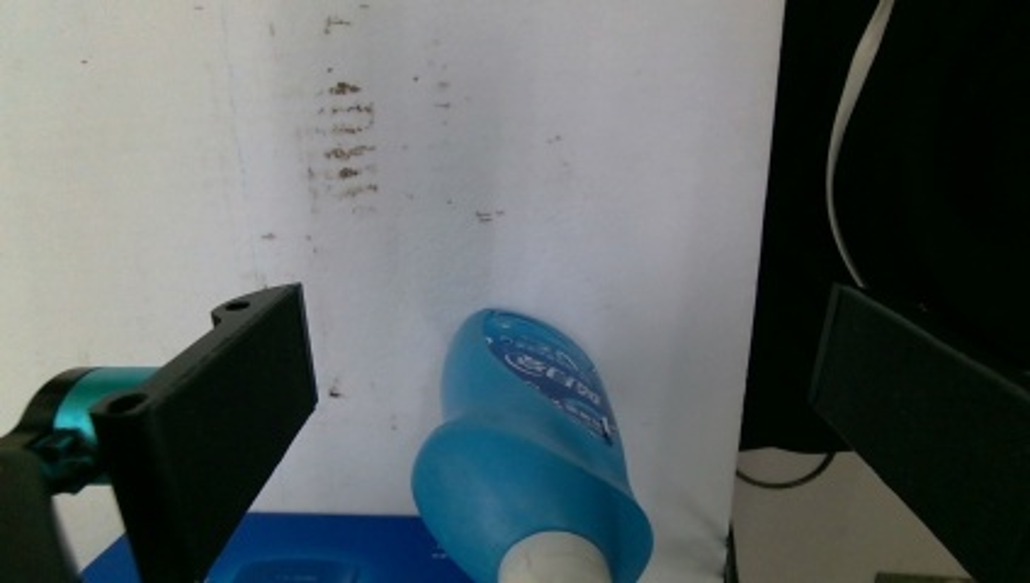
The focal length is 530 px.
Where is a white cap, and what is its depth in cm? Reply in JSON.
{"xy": [552, 557], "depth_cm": 14.0}
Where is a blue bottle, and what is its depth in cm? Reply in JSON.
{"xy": [535, 516], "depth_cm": 15.3}
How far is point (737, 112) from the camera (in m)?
0.29
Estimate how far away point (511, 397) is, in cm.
20.9
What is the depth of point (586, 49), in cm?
28.4
